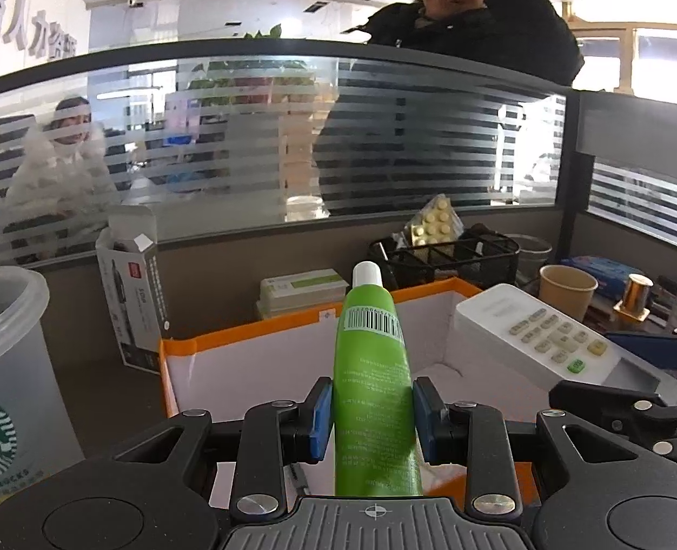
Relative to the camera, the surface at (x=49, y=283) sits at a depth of 37.6 cm.
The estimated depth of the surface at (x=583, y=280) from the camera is 44.3 cm.
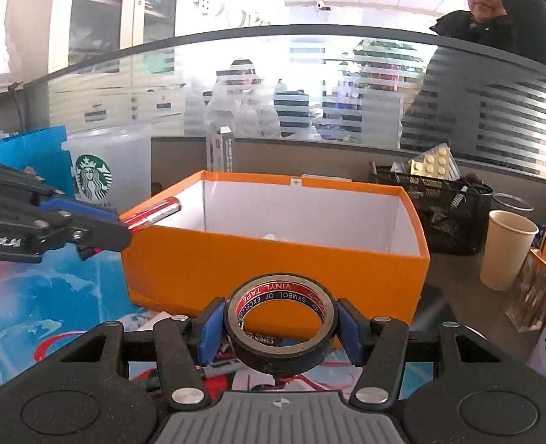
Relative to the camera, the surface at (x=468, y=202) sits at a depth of 40.3 cm.
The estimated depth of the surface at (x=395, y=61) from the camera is 45.7 cm.
